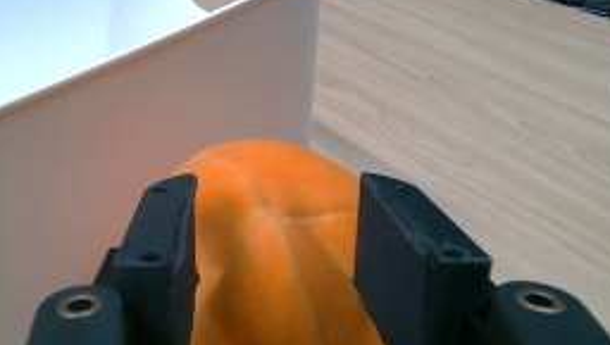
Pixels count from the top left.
> Determine the distance from pixel (36, 1) to pixel (172, 127). In m, please.
0.176
> How much further from the camera does pixel (542, 27) appear to be than pixel (36, 1)? In m, please.
0.183
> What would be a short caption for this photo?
Gripper around a soft object beside a white box
> please estimate depth for pixel (396, 72)
In m, please.
0.417
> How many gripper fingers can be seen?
Two
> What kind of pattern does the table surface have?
Light wood grain
> When you look at this picture and think about how far things are from the camera, which would you say is nearer, the white tub at (89, 132) or pixel (360, 10)?
white tub at (89, 132)
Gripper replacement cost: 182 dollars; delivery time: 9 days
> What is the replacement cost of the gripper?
182 dollars
